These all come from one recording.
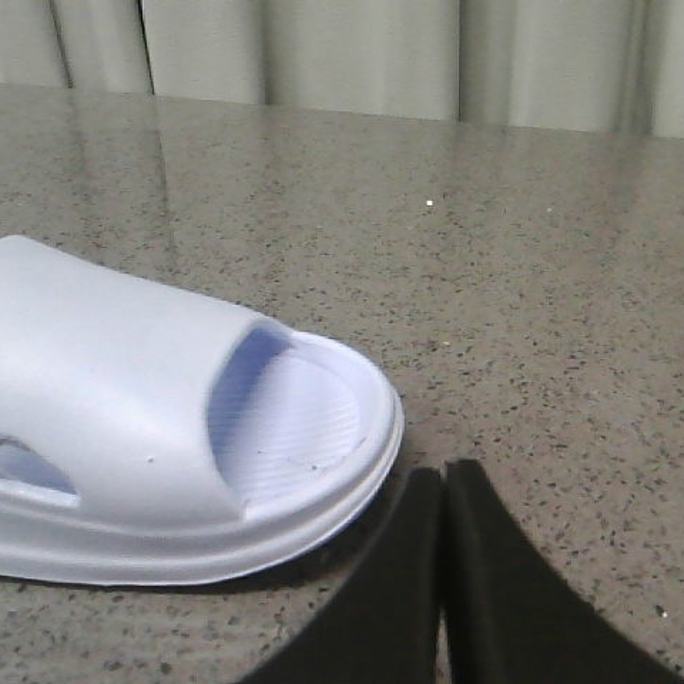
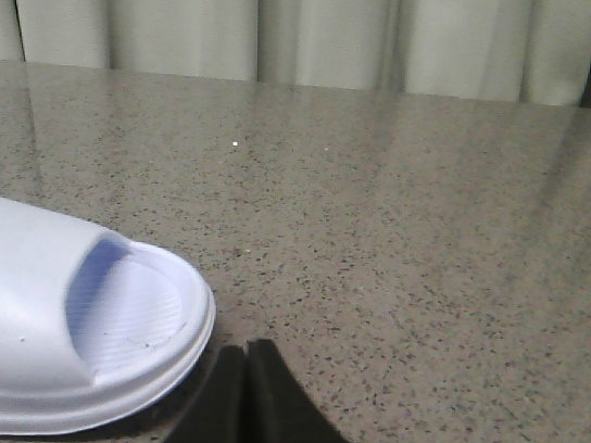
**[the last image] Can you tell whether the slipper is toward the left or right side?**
left

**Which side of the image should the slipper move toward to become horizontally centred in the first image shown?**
right

